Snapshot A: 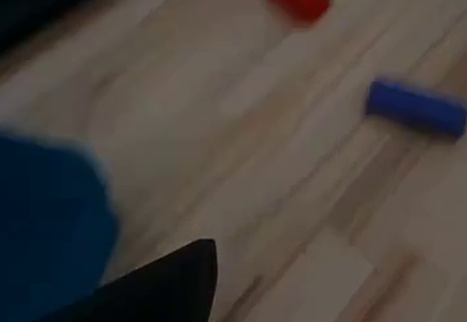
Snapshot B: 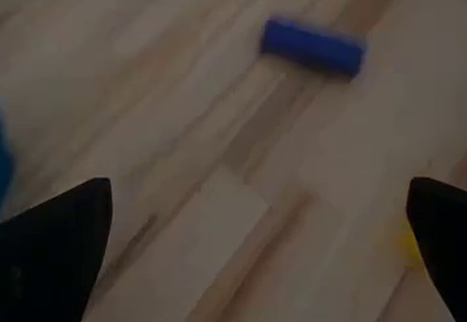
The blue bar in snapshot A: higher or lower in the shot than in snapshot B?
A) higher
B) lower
B) lower
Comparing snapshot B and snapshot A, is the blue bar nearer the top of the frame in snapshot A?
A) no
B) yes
A) no
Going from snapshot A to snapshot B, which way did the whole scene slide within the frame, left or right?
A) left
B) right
A) left
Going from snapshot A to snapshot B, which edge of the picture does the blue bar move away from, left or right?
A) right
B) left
A) right
